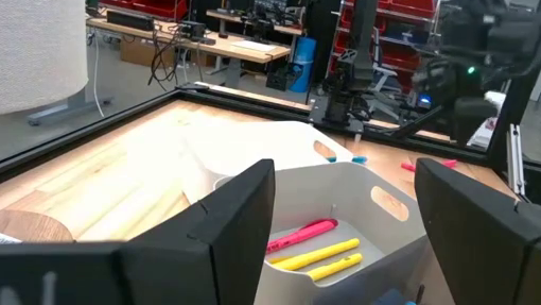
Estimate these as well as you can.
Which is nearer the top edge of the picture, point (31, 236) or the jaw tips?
the jaw tips
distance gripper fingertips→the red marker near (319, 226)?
~315mm
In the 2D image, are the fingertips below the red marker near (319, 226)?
no
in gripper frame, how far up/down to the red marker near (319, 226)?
down by 204mm
